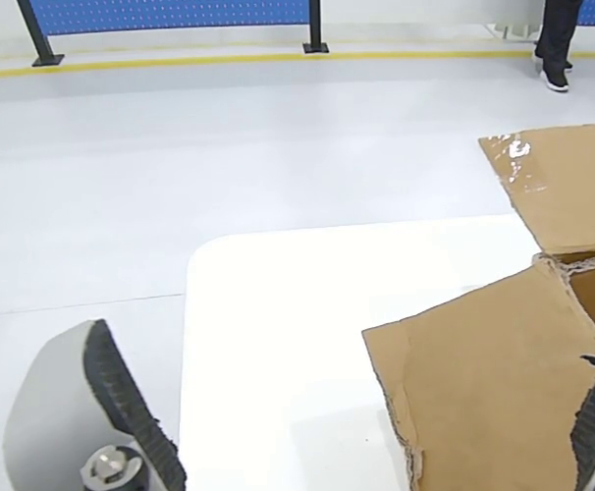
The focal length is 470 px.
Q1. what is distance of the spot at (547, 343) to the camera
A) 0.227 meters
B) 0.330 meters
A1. A)

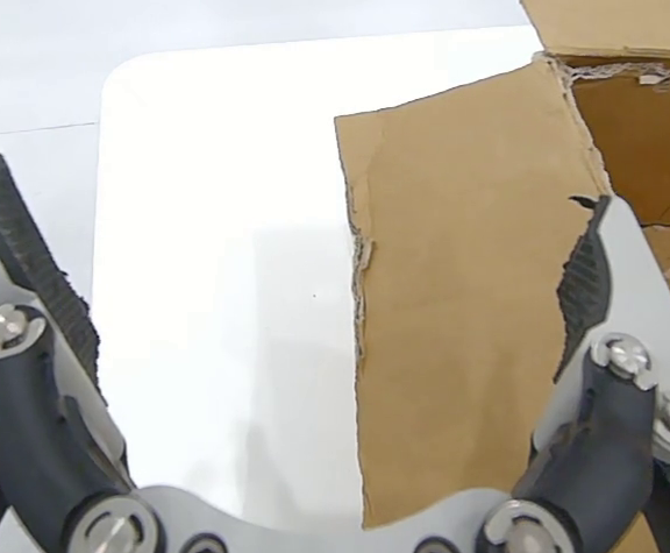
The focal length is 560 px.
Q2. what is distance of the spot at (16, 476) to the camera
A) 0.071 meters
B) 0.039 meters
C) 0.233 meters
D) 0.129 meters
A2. A)

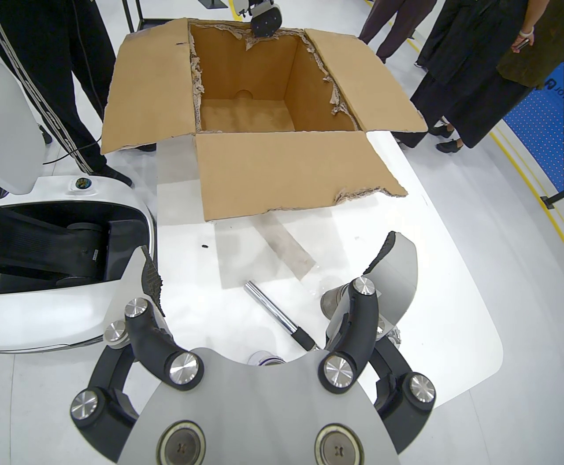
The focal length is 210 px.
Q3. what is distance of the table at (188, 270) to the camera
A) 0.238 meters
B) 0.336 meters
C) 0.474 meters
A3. B)

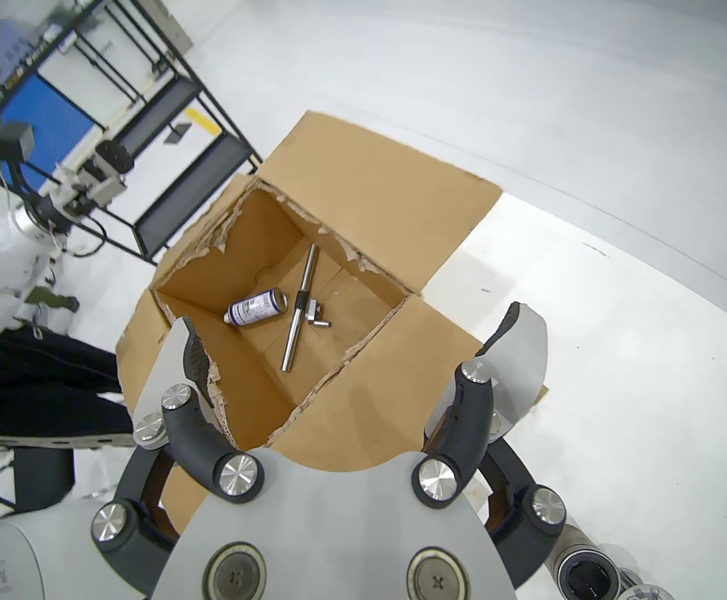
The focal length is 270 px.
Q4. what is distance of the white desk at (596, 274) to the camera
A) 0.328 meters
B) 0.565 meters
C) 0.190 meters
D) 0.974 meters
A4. A)

